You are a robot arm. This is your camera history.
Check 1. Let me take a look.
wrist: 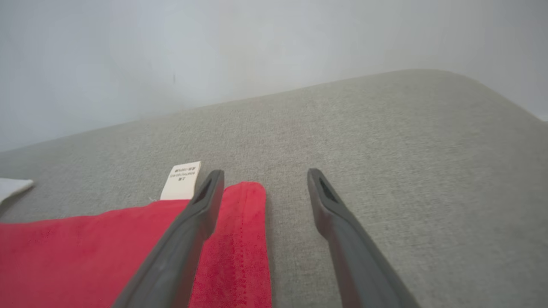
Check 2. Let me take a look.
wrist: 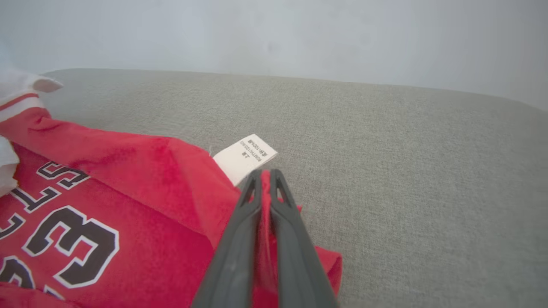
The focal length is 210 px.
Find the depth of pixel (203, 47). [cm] 48.8
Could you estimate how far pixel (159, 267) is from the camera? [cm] 12.8
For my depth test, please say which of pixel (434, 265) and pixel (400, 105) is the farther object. pixel (400, 105)
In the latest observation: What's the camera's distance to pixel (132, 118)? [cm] 24.1
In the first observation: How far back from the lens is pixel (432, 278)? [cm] 9.8
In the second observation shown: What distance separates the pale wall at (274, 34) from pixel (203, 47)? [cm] 18.0
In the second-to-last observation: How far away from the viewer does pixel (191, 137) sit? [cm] 19.9
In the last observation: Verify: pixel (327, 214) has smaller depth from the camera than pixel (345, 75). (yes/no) Yes.
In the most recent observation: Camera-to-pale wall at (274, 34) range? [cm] 41.7
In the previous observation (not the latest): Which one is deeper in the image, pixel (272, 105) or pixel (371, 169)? pixel (272, 105)
